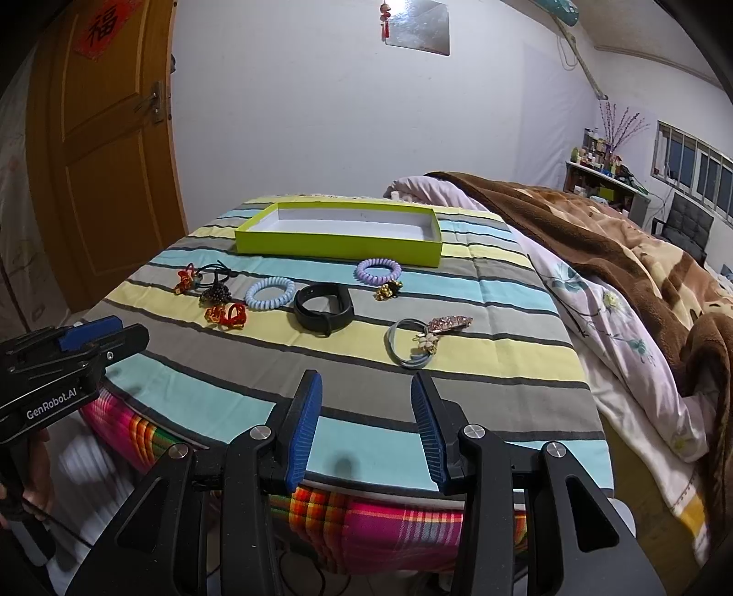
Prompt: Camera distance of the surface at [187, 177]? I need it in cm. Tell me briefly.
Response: From where the picture was taken, the surface at [187, 177] is about 111.7 cm away.

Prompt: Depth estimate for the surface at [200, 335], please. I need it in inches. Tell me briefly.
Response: From the viewpoint of this photo, the surface at [200, 335] is 9.1 in away.

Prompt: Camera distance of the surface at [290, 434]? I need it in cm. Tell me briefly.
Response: Measured from the camera, the surface at [290, 434] is 7.7 cm away.

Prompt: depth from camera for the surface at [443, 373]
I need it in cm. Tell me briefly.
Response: From the viewpoint of this photo, the surface at [443, 373] is 20.5 cm away.

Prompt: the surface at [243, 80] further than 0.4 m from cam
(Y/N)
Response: Y

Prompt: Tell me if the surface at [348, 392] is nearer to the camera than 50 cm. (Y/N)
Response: Y

